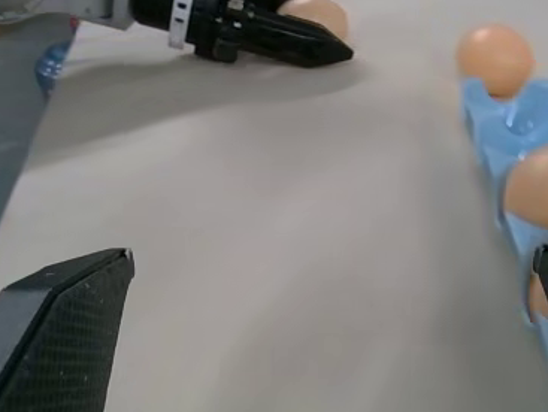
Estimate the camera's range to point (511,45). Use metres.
0.343 m.

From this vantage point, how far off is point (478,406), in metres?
Estimated at 0.167 m.

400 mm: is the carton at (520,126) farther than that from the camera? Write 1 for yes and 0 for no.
0

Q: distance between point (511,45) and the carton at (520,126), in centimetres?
Estimated: 8.3 cm.

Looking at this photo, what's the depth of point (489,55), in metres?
0.344 m or so.

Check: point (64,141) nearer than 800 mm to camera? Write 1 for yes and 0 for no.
1

